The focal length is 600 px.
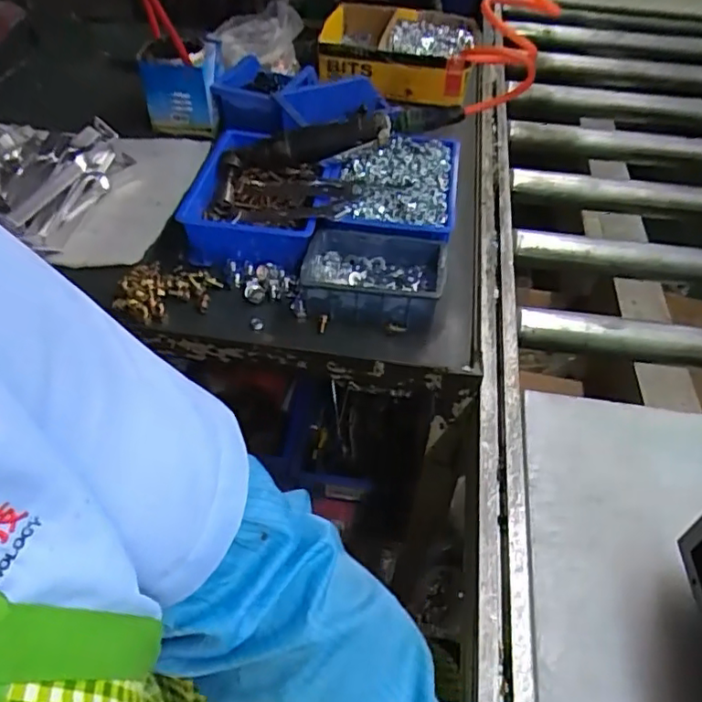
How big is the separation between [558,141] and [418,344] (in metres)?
0.56

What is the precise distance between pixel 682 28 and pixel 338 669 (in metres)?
1.30

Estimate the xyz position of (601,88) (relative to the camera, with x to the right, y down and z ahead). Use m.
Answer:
(0.451, -0.472, 1.063)

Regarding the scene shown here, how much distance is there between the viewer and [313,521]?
33.6 centimetres

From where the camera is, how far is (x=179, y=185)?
773 millimetres

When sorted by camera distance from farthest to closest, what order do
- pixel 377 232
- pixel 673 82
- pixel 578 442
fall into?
1. pixel 673 82
2. pixel 377 232
3. pixel 578 442

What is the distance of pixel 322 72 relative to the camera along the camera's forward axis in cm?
102.8

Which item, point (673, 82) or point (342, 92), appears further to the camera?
point (673, 82)

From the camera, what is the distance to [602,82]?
1059 millimetres

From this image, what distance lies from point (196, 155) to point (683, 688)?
81.8 centimetres

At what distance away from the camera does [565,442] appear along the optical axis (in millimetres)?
543

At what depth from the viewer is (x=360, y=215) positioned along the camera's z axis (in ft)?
2.17

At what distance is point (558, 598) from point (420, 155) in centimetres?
51.6

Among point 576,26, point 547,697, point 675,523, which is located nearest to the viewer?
point 547,697

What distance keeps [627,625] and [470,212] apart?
25.72 inches

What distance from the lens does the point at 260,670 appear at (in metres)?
0.30

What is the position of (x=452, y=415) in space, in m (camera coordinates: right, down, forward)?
(0.106, 0.068, 0.625)

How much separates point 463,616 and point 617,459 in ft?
2.37

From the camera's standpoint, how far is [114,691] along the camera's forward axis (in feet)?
0.71

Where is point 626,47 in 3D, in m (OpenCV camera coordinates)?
(0.536, -0.591, 1.149)

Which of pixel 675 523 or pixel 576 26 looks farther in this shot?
pixel 576 26

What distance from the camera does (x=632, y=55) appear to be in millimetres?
1142
